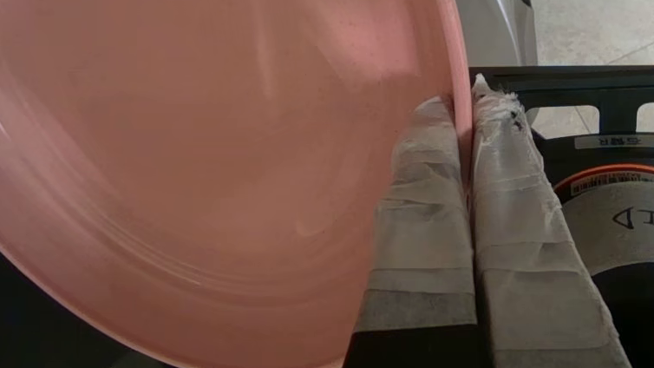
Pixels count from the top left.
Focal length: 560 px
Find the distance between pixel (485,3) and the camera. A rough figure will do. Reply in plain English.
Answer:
Seen from the camera, pixel (485,3) lies at a depth of 0.78 metres.
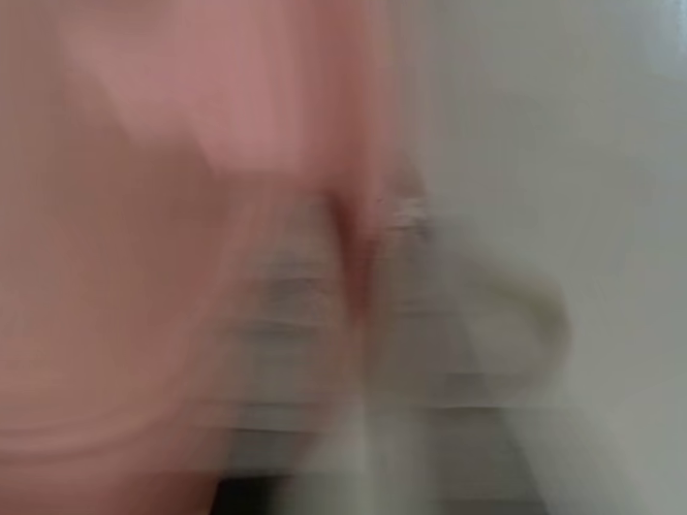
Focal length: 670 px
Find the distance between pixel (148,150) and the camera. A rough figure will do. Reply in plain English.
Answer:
Seen from the camera, pixel (148,150) lies at a depth of 0.16 metres.
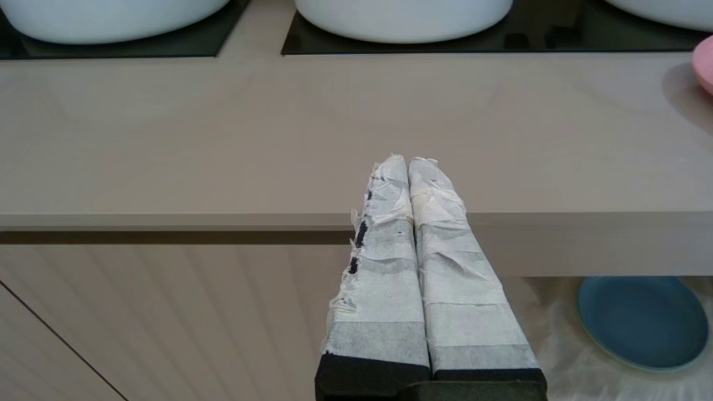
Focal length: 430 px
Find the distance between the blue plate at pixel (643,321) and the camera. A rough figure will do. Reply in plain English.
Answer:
Seen from the camera, the blue plate at pixel (643,321) lies at a depth of 0.69 metres.
